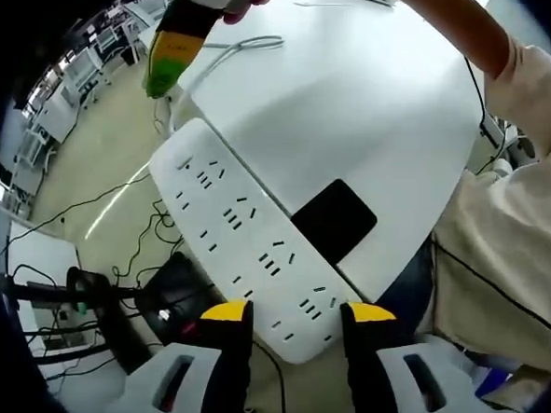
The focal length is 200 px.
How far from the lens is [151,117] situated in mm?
1247

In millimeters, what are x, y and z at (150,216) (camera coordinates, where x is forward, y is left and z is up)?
(952, 714, -51)

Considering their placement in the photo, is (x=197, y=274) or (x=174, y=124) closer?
(x=174, y=124)

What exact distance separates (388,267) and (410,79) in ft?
0.96

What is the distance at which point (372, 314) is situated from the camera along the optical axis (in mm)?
77

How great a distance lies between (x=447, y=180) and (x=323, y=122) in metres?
0.15

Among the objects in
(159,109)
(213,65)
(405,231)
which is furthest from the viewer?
(159,109)

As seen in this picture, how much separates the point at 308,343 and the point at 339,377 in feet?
2.13

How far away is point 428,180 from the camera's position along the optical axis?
15.4 centimetres

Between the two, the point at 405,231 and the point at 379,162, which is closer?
the point at 405,231

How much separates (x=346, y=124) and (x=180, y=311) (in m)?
0.95

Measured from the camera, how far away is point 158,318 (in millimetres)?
723

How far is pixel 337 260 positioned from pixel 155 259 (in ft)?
3.43

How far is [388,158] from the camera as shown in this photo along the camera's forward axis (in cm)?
16.2

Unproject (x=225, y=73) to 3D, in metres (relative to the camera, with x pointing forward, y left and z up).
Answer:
(0.215, 0.073, 0.180)

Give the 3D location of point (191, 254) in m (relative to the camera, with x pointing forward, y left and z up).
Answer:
(0.880, 0.415, -0.227)

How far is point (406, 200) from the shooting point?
149 mm

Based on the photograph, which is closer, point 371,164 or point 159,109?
point 371,164

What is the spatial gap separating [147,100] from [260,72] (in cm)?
183.9

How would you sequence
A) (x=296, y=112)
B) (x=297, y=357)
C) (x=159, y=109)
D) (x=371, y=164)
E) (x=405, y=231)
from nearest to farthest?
1. (x=297, y=357)
2. (x=405, y=231)
3. (x=371, y=164)
4. (x=296, y=112)
5. (x=159, y=109)

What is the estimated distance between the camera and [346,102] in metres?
0.19

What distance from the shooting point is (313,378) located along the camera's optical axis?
1.581 ft

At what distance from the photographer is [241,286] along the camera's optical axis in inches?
4.95
